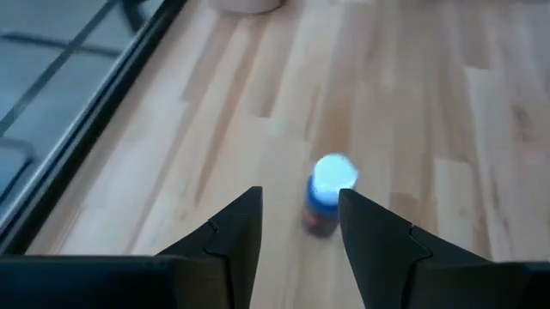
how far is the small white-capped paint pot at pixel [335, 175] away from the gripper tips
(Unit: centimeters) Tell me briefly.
My estimate: 6.7 cm.
